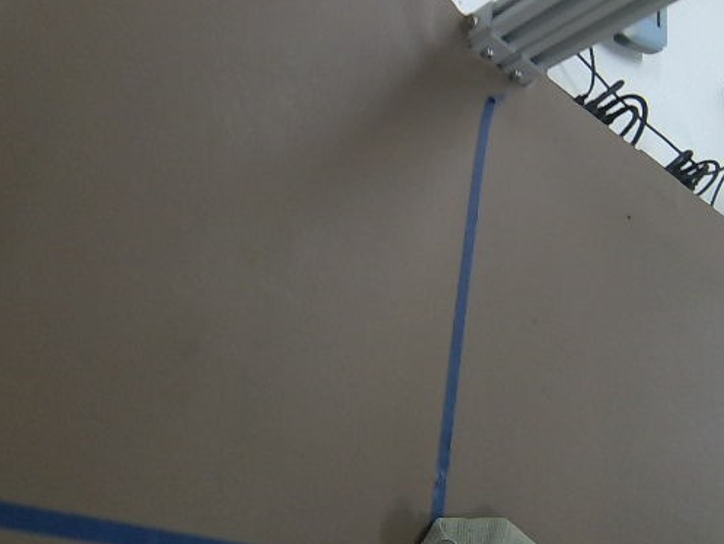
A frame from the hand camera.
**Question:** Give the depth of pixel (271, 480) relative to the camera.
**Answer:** 339 mm

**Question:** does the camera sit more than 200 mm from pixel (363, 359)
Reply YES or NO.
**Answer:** YES

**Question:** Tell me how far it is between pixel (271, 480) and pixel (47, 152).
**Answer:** 189 mm

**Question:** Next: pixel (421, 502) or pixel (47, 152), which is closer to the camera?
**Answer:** pixel (47, 152)

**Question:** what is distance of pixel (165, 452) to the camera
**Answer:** 309 mm

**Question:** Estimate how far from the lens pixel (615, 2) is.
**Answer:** 446 mm

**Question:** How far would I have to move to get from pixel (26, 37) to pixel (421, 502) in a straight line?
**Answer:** 320 mm

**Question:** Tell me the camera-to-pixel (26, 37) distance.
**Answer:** 313 mm

